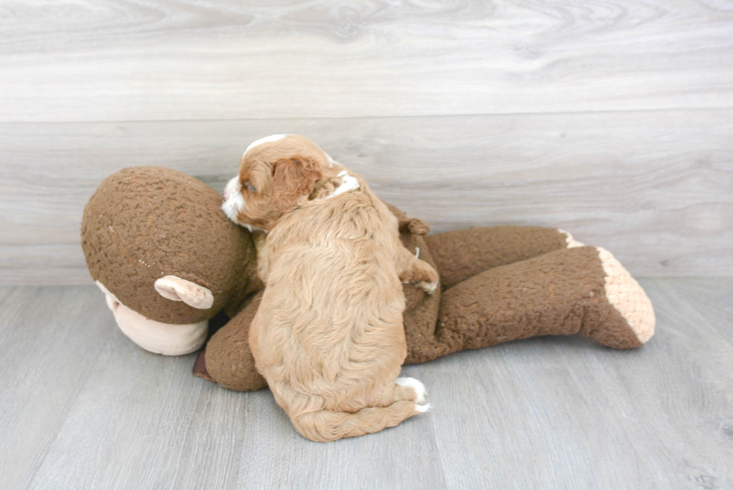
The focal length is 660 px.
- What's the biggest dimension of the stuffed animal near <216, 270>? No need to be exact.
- roughly 480 millimetres
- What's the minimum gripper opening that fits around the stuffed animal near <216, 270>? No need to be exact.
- roughly 187 millimetres
